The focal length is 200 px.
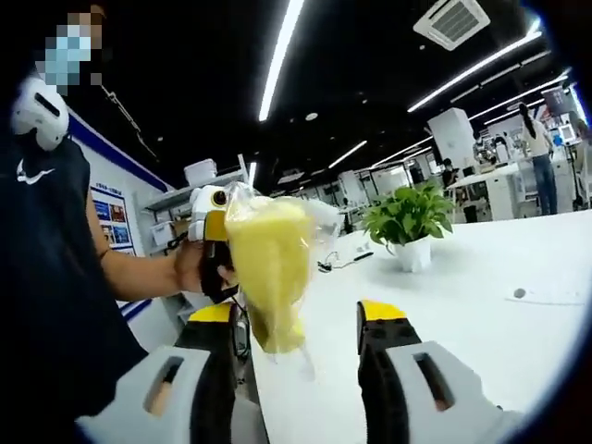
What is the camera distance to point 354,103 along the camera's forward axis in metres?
3.019

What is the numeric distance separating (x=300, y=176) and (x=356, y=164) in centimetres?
176.0

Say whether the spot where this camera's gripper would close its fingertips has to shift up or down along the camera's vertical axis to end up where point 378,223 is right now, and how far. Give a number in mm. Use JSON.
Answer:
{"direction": "up", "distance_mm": 37}

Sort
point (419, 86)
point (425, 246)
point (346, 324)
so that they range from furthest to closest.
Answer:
point (419, 86) > point (425, 246) > point (346, 324)

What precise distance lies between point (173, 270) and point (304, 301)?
0.601 metres

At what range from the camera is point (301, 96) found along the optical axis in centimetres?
255.0

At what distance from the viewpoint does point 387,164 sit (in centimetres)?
514.1

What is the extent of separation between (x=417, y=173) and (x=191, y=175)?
209.79 inches

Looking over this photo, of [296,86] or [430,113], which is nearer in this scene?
[296,86]

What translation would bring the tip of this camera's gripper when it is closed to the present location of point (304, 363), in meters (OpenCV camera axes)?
(0.007, 0.301, 0.251)

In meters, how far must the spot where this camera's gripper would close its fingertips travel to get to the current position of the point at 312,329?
0.494

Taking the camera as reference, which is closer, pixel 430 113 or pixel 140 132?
pixel 140 132

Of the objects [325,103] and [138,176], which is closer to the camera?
[138,176]

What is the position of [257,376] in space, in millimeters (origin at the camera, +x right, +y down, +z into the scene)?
(-99, 395, 358)

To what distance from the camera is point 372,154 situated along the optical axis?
5290mm

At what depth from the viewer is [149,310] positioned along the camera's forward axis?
1.448 meters

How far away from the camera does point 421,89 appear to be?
8.726ft

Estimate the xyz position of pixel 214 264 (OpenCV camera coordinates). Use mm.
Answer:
(-113, 62, 244)

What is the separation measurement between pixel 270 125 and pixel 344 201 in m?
3.375

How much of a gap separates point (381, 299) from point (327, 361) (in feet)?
0.943

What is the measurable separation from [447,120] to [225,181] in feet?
18.244

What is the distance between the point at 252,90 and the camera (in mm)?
2127

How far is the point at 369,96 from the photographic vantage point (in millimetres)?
2880

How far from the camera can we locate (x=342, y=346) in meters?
0.404

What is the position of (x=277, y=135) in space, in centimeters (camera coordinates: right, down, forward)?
(-39.8, -161.3, 355.1)

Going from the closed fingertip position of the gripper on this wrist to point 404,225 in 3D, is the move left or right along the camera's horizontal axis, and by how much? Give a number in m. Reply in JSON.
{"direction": "right", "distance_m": 0.315}

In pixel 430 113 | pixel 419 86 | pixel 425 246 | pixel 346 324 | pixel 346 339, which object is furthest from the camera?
pixel 430 113
